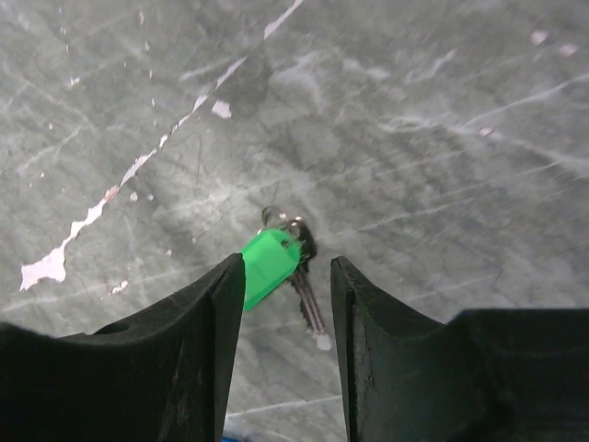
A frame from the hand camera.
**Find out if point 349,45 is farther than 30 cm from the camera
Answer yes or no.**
no

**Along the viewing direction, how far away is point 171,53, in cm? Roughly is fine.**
15 cm

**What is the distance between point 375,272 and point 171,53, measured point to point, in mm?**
128 mm

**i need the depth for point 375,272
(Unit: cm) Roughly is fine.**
15 cm

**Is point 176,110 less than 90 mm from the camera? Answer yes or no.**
no

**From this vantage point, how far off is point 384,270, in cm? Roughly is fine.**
15 cm

